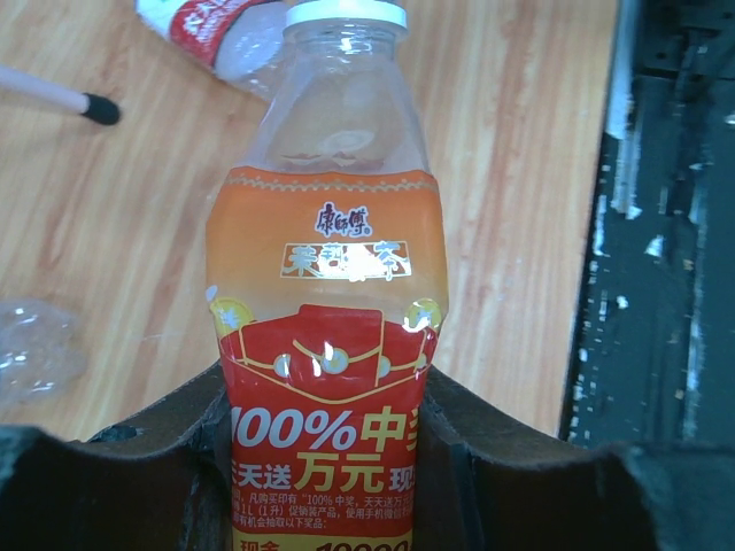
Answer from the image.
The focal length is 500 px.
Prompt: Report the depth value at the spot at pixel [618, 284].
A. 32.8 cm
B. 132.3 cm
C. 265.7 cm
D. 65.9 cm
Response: A

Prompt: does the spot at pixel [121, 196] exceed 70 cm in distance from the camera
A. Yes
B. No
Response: B

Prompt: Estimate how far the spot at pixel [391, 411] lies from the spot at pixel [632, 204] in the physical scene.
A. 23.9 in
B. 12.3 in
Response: B

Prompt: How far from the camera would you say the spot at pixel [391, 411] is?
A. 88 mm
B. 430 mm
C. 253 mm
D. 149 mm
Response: A

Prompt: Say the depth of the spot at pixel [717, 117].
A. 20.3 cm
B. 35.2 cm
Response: B

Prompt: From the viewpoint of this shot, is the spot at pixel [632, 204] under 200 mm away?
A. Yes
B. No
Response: B

